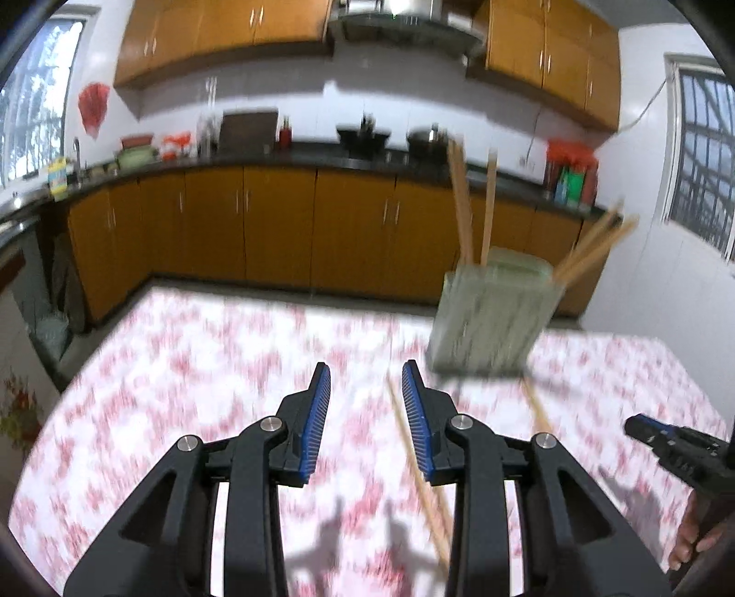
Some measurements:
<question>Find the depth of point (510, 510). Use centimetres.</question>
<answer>approximately 18 cm</answer>
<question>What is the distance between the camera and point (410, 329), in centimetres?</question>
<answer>approximately 41 cm</answer>
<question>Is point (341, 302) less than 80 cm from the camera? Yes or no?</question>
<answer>no</answer>
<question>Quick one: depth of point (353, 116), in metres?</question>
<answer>approximately 1.57 m</answer>
